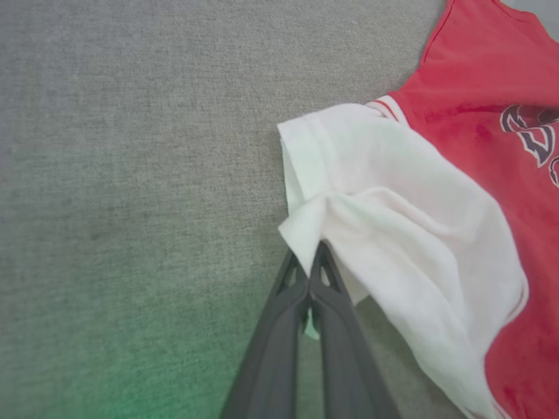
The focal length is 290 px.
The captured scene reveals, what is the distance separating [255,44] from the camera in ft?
0.512

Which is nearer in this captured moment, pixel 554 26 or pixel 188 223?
pixel 188 223

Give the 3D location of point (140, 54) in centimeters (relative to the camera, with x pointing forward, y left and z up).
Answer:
(14.3, 6.7, 7.5)

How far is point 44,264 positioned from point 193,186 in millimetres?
53

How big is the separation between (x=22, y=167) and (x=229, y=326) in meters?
0.095

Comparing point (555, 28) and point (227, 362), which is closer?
point (227, 362)

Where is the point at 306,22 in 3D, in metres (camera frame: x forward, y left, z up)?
(0.173, -0.017, 0.117)

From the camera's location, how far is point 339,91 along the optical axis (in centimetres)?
14.9

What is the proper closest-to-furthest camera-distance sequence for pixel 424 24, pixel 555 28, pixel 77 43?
pixel 77 43 < pixel 424 24 < pixel 555 28

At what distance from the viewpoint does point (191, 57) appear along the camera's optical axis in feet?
0.477

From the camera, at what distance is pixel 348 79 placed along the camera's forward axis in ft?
0.505

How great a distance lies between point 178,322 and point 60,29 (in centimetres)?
15.4

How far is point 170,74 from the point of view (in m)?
0.138

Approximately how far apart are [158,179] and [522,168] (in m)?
0.180

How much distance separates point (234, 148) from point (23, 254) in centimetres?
8.0

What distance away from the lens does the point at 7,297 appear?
0.095 m

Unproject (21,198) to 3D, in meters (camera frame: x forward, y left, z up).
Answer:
(0.107, 0.089, 0.004)

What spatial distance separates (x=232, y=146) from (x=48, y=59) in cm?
9.5

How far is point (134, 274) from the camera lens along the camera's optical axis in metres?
0.102

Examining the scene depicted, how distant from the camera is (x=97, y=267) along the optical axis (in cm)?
10.2

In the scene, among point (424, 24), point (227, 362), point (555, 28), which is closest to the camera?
point (227, 362)

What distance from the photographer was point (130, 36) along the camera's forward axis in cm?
14.8

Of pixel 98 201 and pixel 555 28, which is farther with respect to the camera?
pixel 555 28
